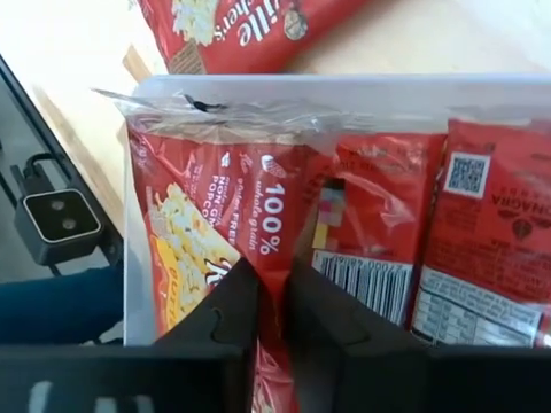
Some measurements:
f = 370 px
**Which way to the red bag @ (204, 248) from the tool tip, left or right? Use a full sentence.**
The lateral correction needed for the red bag @ (204, 248) is to the left.

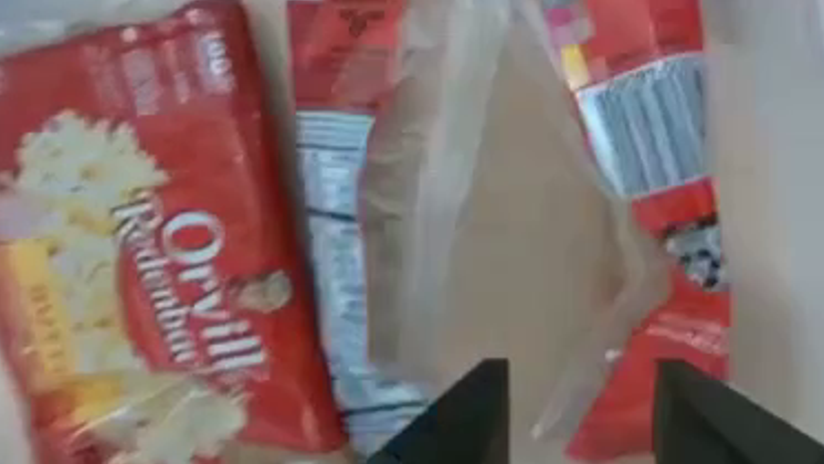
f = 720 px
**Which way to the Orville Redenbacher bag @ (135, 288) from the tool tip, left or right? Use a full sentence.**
The lateral correction needed for the Orville Redenbacher bag @ (135, 288) is to the left.

